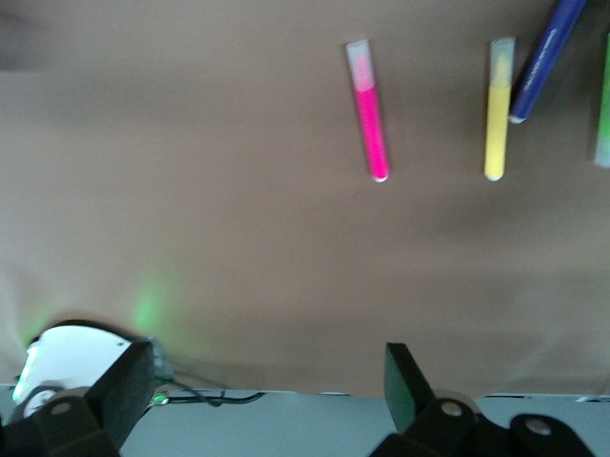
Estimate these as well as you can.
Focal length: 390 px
A crop window is centered on the blue marker at pixel (538, 77). To re-center it on the pink marker at pixel (357, 51), which way should it slide, right or left?
A. left
B. right
-> A.
To set a block down between the pink marker at pixel (357, 51) and the blue marker at pixel (538, 77) in the image, which side of the blue marker at pixel (538, 77) should it go on, left or right?
A. left
B. right
-> A.
